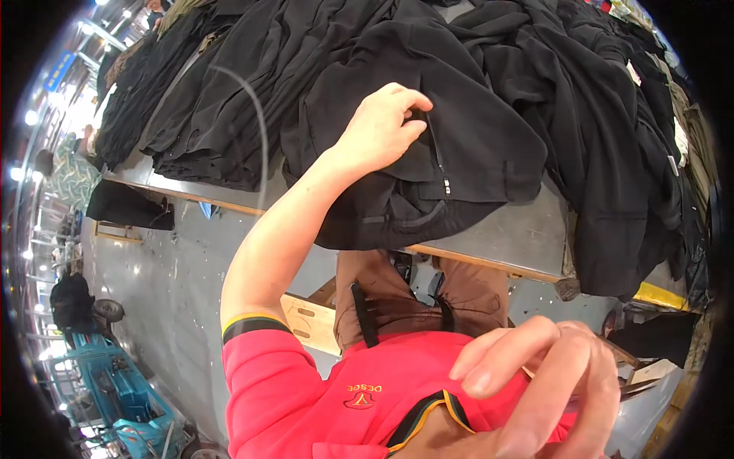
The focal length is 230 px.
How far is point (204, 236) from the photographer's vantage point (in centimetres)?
136.9

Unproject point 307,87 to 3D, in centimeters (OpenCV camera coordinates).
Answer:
(-9.8, -25.1, 31.9)

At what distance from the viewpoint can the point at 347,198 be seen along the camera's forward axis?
0.924 feet

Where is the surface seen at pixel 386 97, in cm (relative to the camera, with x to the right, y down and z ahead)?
(1.9, -13.9, 19.8)

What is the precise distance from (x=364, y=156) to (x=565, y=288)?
370mm

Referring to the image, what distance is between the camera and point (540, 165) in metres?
0.23

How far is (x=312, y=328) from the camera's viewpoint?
0.60 m

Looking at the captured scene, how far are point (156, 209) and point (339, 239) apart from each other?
2.40 metres

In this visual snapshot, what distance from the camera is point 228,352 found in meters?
0.17

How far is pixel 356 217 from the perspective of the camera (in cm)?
28.9

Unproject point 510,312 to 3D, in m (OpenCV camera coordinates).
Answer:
(0.738, 0.377, 0.993)

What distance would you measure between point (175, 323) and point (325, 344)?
1.67 m

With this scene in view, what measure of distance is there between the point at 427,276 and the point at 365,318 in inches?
28.48

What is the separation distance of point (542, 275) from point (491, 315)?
0.19 m

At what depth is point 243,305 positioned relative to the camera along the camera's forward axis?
8.23 inches

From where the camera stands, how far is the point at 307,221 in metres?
0.22

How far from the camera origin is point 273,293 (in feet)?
0.76

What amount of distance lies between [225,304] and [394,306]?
339 millimetres
